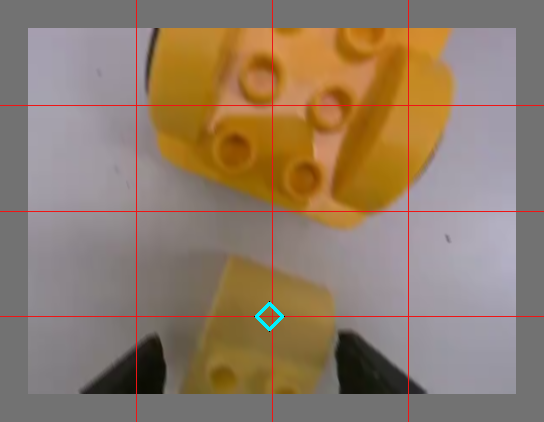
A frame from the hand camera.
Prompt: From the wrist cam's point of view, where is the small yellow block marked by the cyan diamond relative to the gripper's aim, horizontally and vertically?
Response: right 5 mm, then up 15 mm

